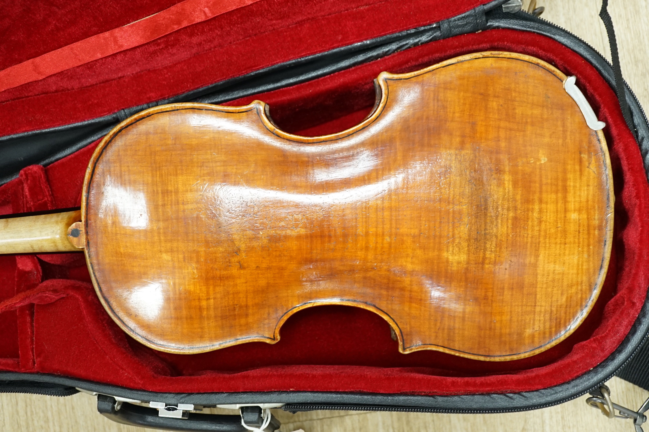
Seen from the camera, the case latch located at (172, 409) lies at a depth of 45 cm.
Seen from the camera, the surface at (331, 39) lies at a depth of 45 cm.
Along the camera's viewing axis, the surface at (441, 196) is 41 cm out.
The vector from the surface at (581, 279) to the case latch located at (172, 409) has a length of 31 cm.
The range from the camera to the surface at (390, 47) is 45 cm.
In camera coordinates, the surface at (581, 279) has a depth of 42 cm.
